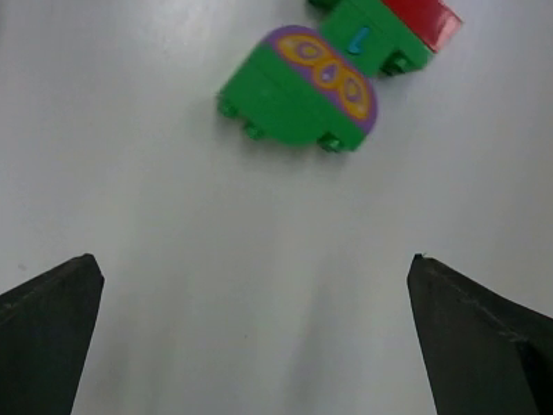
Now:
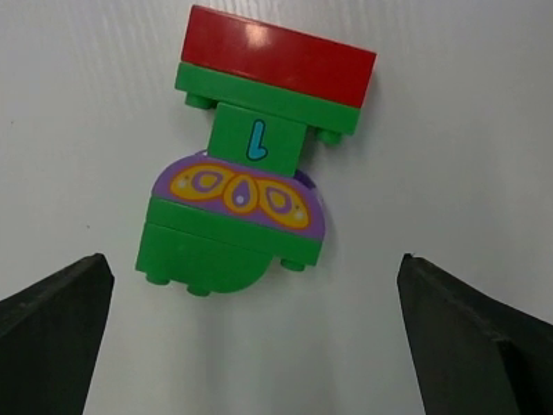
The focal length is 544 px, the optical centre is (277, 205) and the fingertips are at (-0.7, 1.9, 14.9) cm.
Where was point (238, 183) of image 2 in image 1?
[330, 64]
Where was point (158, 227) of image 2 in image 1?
[254, 68]
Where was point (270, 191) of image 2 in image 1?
[349, 81]
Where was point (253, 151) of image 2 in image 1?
[352, 46]
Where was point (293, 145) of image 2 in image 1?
[380, 57]
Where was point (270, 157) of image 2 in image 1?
[361, 56]
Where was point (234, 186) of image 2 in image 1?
[326, 64]
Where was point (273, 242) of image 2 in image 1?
[333, 119]
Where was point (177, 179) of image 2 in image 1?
[287, 38]
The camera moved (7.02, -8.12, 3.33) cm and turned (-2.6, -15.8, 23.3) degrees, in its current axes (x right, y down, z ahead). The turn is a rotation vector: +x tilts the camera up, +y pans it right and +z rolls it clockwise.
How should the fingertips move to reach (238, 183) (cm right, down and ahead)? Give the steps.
Match in image 1: (330, 64)
Lens distortion: small
Without the rotation = (330, 64) rotated by (2.6, 15.8, -23.3) degrees = (415, -12)
Parallax in y = -12 - 183 = -195 px
Pixels from centre = -12 - 205 = -217 px
Depth = (focal length * move down - pixels from centre * move ahead) / parallax = (544 * (-8.12) - (-217) * 3.33) / (-195) = (-4417.28 - (-722.61)) / (-195) = -3694.67 / (-195) = 18.9 cm
Right of the camera = (x - centre x) * depth / focal length = (238 - 277) * 18.9 / 544 = -1.4 cm
Down from the camera = (y - centre y) * depth / focal length = (183 - 205) * 18.9 / 544 = -0.8 cm
From the fingertips = (right, down, depth) - fingertips = (-1.4, -0.8, 18.9) - (-0.7, 1.9, 14.9) = (-0.7, -2.7, 4.0) cm
If I closed now, would that point be between the fingertips? no
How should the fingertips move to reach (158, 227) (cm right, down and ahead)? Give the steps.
Match in image 1: (254, 68)
Lens distortion: small
Without the rotation = (254, 68) rotated by (2.6, 15.8, -23.3) degrees = (343, 30)
Parallax in y = 30 - 227 = -197 px
Pixels from centre = 30 - 205 = -175 px
Depth = (focal length * move down - pixels from centre * move ahead) / parallax = (544 * (-8.12) - (-175) * 3.33) / (-197) = (-4417.28 - (-582.75)) / (-197) = -3834.53 / (-197) = 19.5 cm
Right of the camera = (x - centre x) * depth / focal length = (158 - 277) * 19.5 / 544 = -4.3 cm
Down from the camera = (y - centre y) * depth / focal length = (227 - 205) * 19.5 / 544 = 0.8 cm
From the fingertips = (right, down, depth) - fingertips = (-4.3, 0.8, 19.5) - (-0.7, 1.9, 14.9) = (-3.6, -1.1, 4.6) cm
If I closed now, would that point be between the fingertips? no
